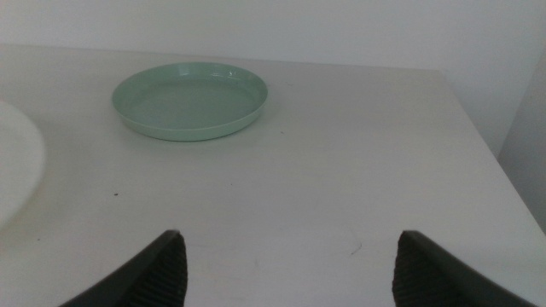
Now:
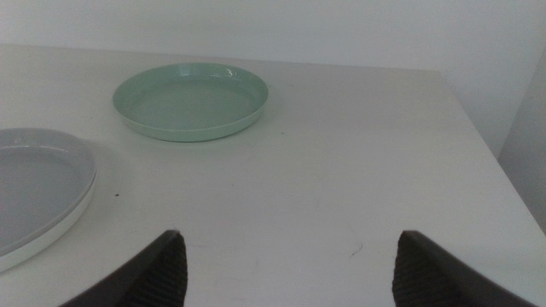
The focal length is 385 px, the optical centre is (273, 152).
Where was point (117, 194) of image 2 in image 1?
[116, 194]
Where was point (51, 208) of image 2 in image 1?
[50, 207]
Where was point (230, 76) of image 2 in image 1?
[230, 75]
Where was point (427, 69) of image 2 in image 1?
[427, 69]
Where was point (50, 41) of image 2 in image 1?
[50, 40]
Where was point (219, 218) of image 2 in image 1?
[218, 218]
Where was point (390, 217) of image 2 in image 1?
[390, 216]
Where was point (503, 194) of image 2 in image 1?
[503, 193]
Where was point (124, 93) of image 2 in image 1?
[124, 92]
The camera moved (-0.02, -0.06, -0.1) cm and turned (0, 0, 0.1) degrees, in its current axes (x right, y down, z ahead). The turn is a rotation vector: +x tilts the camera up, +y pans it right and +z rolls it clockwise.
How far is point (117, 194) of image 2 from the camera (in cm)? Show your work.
Same point in image 1: (116, 194)
Lens distortion: small
With the camera's turn undone = (116, 194) rotated by (0, 0, -0.1) degrees = (116, 194)
Parallax in x = 116 - 117 = -1 px, too small to triangulate
Depth by eye: about 34.4 cm
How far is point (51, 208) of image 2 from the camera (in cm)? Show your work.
Same point in image 1: (50, 207)
Lens distortion: small
With the camera's turn undone = (50, 207) rotated by (0, 0, -0.1) degrees = (50, 207)
Parallax in x = 50 - 51 = -1 px, too small to triangulate
Depth by eye: about 32.5 cm
